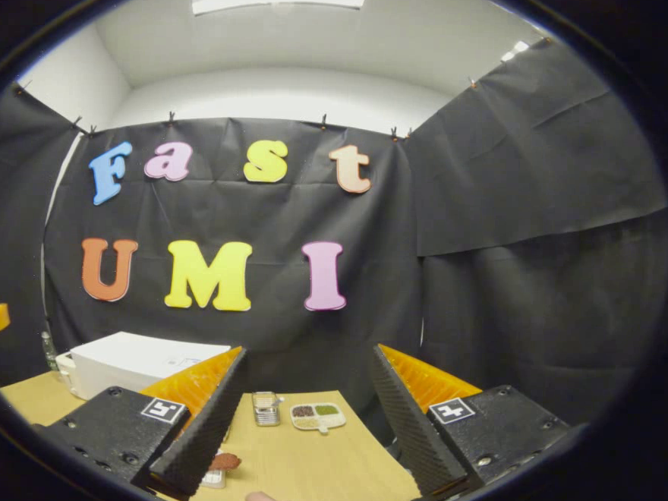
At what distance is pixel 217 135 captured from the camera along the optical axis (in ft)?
3.156

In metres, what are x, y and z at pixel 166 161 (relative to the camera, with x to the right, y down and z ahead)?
(-0.741, -0.472, 0.845)

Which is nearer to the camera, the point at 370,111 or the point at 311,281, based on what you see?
the point at 311,281

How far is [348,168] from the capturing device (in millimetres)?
1066

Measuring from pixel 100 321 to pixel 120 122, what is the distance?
124.4 centimetres

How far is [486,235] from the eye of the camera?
703 millimetres

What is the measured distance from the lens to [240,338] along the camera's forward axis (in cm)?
83.4

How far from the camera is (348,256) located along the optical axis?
0.970 metres

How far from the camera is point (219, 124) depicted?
0.969 meters

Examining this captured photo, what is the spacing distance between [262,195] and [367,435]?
1.063m

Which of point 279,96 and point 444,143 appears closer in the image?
point 444,143

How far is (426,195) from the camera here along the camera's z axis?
984 millimetres

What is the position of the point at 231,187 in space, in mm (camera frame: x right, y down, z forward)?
(-431, -310, 949)

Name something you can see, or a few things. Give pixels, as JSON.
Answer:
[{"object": "food", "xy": [224, 462]}]

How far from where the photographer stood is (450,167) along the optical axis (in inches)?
33.58

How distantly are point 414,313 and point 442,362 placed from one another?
0.264 meters

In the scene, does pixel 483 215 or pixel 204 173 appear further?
pixel 204 173

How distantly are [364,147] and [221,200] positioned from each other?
2.436 ft
